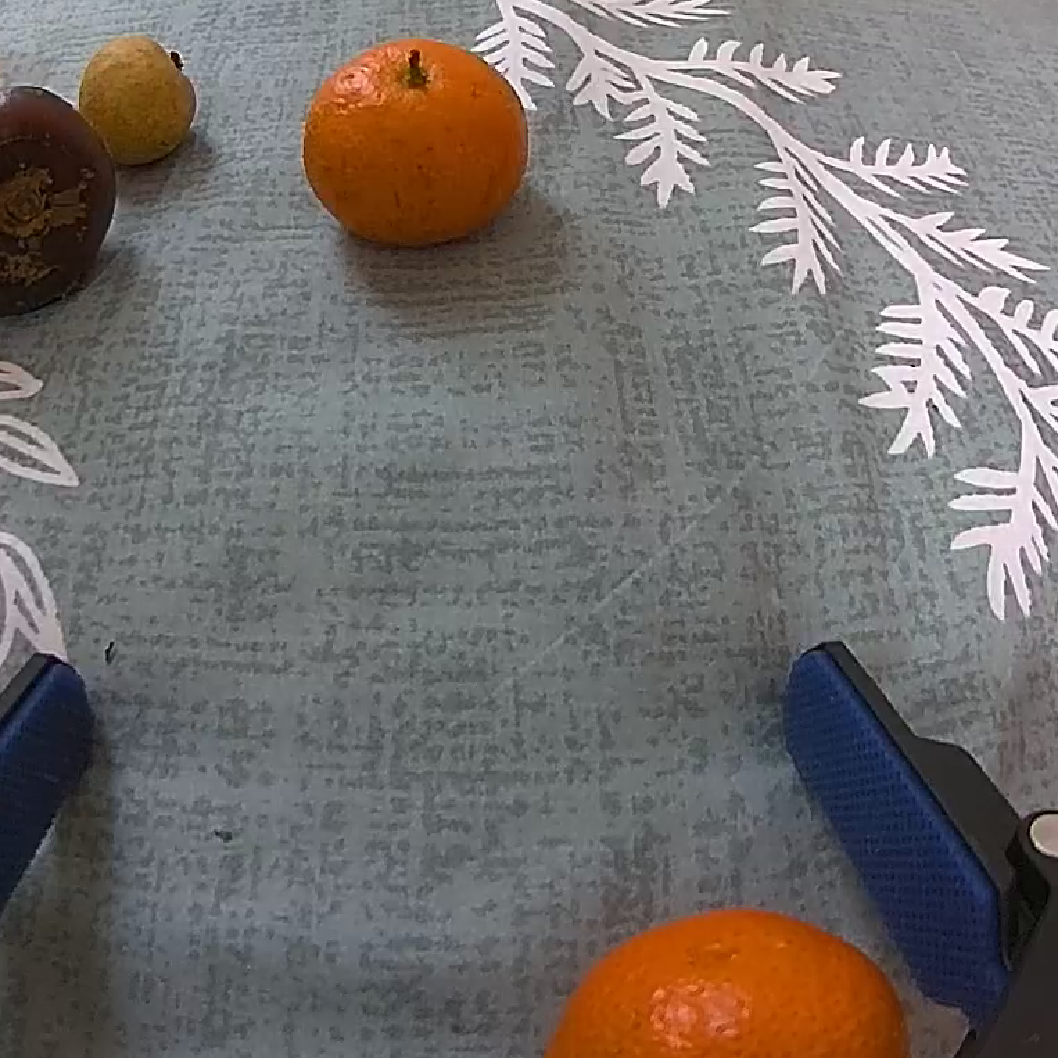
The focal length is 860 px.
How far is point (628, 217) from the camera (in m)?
0.157
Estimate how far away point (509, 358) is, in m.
0.139
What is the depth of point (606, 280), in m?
0.148
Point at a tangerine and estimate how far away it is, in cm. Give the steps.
Location: (415, 142)
Opposite edges: (301, 143), (527, 143)
Size in pixels = 527 − 301 = 226 px
Actual size ≈ 3.9 cm
Depth = focal length × actual size ÷ size in pixels = 860 × 3.9 ÷ 226 = 14.8 cm
